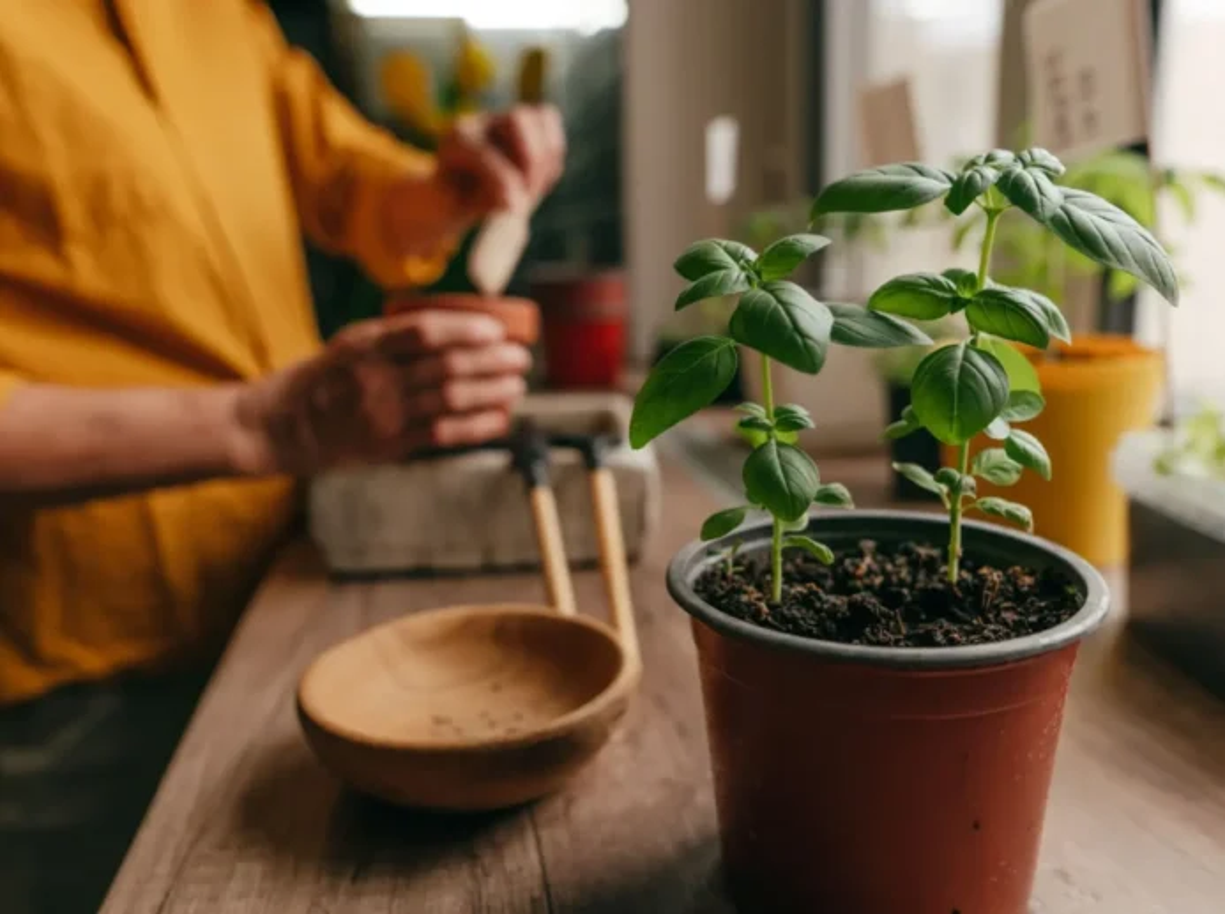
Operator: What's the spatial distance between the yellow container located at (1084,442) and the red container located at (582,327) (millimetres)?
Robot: My estimate is 667 millimetres.
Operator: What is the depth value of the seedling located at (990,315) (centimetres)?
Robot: Depth: 48.5 centimetres.
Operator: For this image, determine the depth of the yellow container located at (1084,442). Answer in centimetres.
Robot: 77.0 centimetres or so.
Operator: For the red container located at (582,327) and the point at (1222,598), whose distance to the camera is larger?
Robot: The red container located at (582,327), by depth.
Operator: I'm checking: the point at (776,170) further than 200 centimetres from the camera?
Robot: No
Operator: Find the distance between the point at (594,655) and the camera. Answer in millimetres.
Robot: The depth is 646 millimetres.
